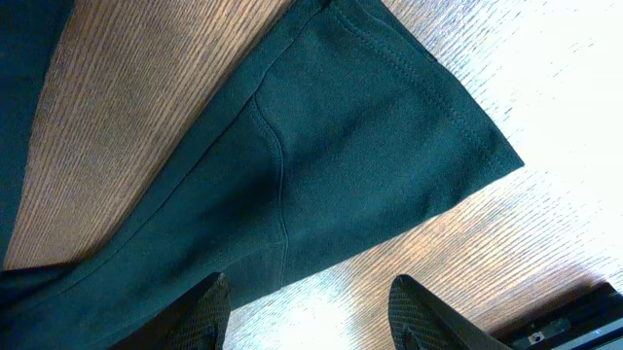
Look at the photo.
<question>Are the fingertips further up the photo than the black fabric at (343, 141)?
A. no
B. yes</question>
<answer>A.</answer>
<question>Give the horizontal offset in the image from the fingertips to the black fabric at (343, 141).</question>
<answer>right by 0.017 meters</answer>
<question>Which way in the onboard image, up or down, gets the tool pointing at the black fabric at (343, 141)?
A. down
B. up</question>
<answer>B.</answer>
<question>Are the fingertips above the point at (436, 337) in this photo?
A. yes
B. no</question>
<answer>A.</answer>
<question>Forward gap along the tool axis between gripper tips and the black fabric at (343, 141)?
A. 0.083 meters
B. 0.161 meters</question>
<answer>A.</answer>
